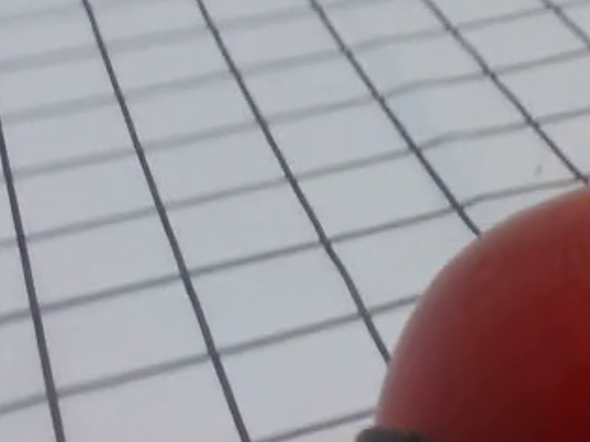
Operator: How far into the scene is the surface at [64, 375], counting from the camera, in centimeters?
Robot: ~34.9 centimeters
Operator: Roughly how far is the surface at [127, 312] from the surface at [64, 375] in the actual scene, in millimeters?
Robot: ~31 millimeters
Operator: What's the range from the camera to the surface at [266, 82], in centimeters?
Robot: ~46.7 centimeters
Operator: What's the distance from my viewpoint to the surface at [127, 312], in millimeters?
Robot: ~369 millimeters
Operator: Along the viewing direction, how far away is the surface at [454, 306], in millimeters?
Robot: ~113 millimeters
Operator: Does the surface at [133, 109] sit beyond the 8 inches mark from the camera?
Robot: yes
